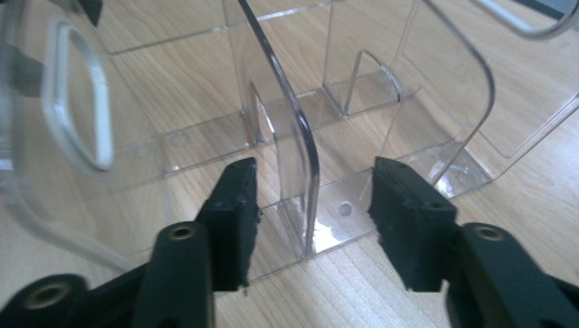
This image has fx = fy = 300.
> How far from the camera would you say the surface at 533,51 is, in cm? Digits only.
31.5
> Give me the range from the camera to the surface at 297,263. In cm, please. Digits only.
19.8
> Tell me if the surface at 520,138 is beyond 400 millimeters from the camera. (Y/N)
N.
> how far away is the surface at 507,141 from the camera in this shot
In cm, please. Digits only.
25.1
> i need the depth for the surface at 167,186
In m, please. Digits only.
0.230
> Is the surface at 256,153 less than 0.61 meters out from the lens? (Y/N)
Y.
